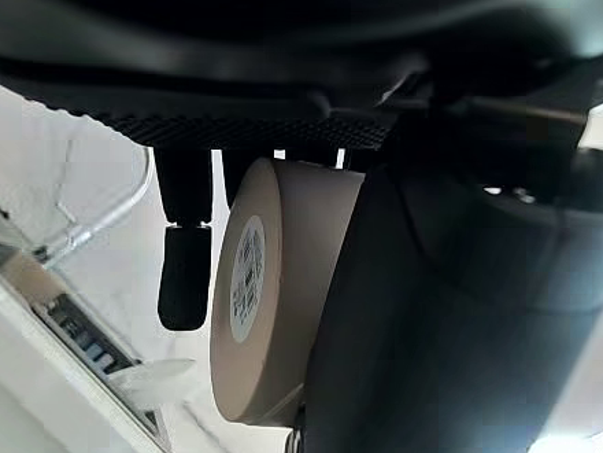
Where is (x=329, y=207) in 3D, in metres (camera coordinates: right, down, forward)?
(0.006, -0.004, 0.095)

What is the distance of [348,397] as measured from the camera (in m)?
0.069

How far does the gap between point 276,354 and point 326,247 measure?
2.5 cm

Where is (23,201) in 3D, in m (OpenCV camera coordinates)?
(-0.548, -0.051, 0.790)

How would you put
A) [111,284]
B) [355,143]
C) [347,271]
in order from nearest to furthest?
1. [347,271]
2. [355,143]
3. [111,284]

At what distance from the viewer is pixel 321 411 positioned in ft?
0.252

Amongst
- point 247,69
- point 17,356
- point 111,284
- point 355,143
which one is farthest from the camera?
point 111,284

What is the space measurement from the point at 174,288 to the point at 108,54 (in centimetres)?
11.5

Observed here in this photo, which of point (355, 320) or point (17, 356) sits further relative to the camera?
point (17, 356)

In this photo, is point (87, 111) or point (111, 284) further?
point (111, 284)

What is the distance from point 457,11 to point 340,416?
6.2 centimetres

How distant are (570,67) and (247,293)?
7.8 centimetres

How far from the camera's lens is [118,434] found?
1.287 feet

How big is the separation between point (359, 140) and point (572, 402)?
0.082 m

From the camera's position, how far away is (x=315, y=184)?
99mm

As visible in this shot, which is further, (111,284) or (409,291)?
(111,284)

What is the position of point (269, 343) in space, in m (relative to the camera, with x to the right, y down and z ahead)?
(-0.007, 0.025, 0.087)

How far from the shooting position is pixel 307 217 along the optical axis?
3.61 inches

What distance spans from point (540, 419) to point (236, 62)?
0.066m

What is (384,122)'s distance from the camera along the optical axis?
0.301 ft

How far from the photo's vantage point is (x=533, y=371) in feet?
0.193

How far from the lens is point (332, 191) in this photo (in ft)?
0.323

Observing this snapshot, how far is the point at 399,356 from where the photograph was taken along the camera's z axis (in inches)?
2.42
